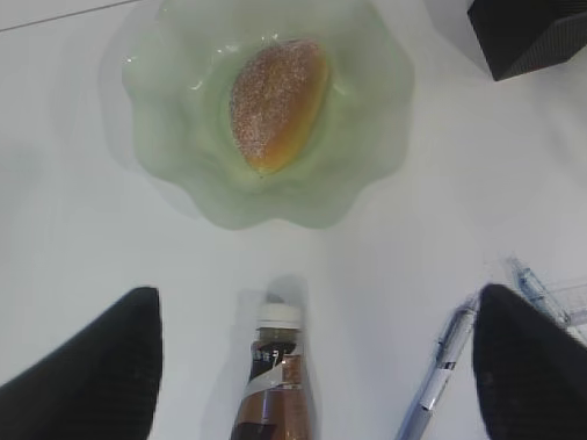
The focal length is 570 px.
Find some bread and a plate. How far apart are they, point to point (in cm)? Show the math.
Bread: at (276, 117), depth: about 41.5 cm
Plate: at (169, 91), depth: about 45.4 cm
Offset in the image plane: about 9.0 cm
Depth offset = 45.4 - 41.5 = 3.9 cm
Straight-line distance = sqrt(offset in the image plane^2 + depth offset^2) = sqrt(9.0^2 + 3.9^2) = 9.8 cm
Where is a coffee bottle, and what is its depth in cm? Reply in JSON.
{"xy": [272, 411], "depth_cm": 38.0}
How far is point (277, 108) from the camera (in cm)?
41.4
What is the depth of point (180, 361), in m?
0.43
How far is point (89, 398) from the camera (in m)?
0.08
